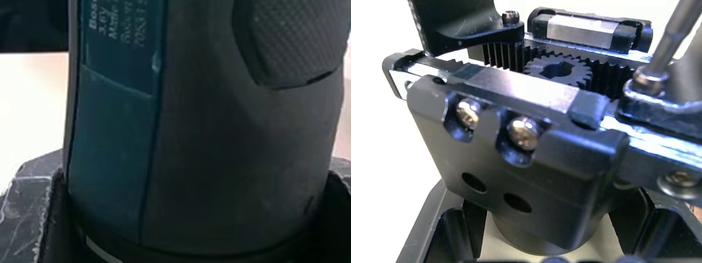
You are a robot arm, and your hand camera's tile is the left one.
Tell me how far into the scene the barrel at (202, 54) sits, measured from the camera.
57mm.

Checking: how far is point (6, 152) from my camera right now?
Somewhere near 440mm.

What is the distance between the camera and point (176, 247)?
68mm or so.

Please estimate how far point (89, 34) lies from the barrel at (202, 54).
Straight line: 14mm.

